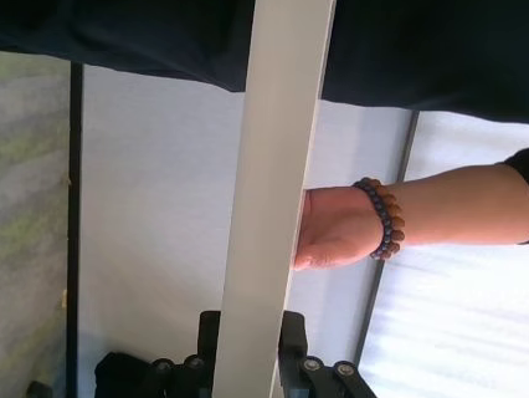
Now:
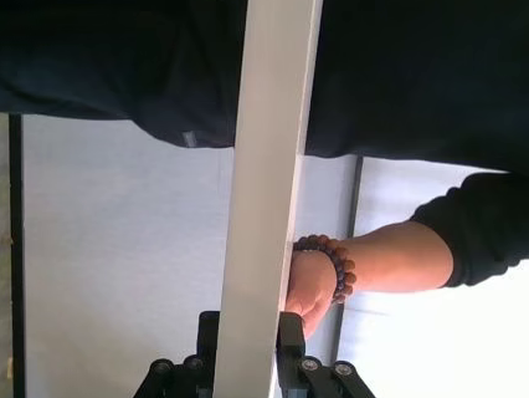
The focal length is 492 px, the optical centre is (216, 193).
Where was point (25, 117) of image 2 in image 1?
[86, 66]
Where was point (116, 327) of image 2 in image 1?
[164, 267]
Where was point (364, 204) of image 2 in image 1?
[413, 165]
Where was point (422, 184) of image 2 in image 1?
[472, 149]
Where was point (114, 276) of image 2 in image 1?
[166, 220]
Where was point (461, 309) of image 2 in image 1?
[497, 268]
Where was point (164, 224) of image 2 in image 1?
[216, 173]
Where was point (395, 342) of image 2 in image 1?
[430, 296]
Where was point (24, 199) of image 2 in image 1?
[82, 143]
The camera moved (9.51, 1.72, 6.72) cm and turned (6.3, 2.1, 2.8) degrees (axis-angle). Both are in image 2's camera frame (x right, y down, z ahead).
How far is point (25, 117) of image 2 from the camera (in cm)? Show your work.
Same point in image 1: (86, 66)
Lens distortion: small
Corrected for the turn = (86, 66) rotated by (-6.3, -2.1, -2.8) degrees = (65, 128)
Parallax in x = 65 - 25 = 40 px
Pixels from centre = 65 - 216 = -151 px
Depth = (focal length × move right - pixels from centre × move ahead) / parallax = (492 × 9.51 - (-151) × 6.72) / 40 = (4678.92 - (-1014.72)) / 40 = 5693.64 / 40 = 142.3 cm
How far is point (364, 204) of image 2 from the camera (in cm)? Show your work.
Same point in image 1: (413, 165)
Lens distortion: small
Corrected for the turn = (413, 165) rotated by (-6.3, -2.1, -2.8) degrees = (392, 210)
Parallax in x = 392 - 364 = 28 px
Pixels from centre = 392 - 216 = 176 px
Depth = (focal length × move right - pixels from centre × move ahead) / parallax = (492 × 9.51 - 176 × 6.72) / 28 = (4678.92 - 1182.72) / 28 = 3496.2 / 28 = 124.9 cm
